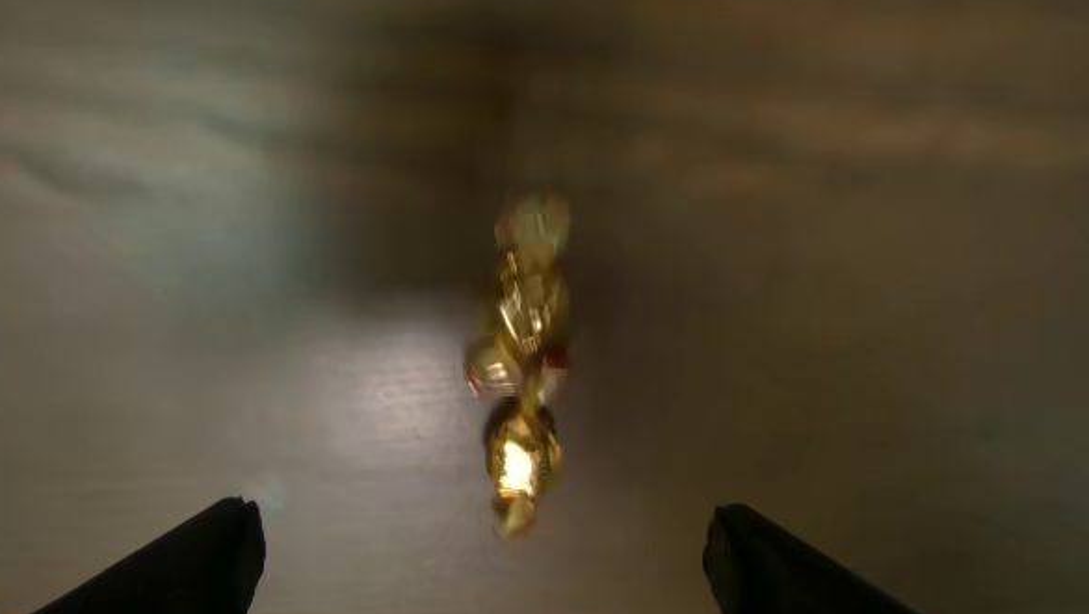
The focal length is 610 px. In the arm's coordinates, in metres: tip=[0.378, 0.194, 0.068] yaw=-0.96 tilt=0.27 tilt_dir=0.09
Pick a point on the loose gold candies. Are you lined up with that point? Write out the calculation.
Loose gold candies: pixel (523, 378)
Spot straight below the gripper: (457, 346)
Gap right in the image: about 0.018 m
Gap up in the image: about -0.007 m
Image right, in the arm's axes = (cos(yaw), sin(yaw)) = (cos(-0.96), sin(-0.96)) = (0.574, -0.819)
Image up, in the arm's axes = (-sin(yaw), cos(yaw)) = (0.819, 0.574)
Move = gap right * image right + gap up * image up = 0.018 * (0.574, -0.819) + (-0.007) * (0.819, 0.574) = (0.005, -0.019) m
New position = tip + move = (0.378, 0.194) + (0.005, -0.019) = (0.383, 0.175) m
Length of the move = sqrt(0.005^2 + (-0.019)^2) = 0.01965 m
Lined up (within 0.02 m)? 0.01965 < 0.02, so yes
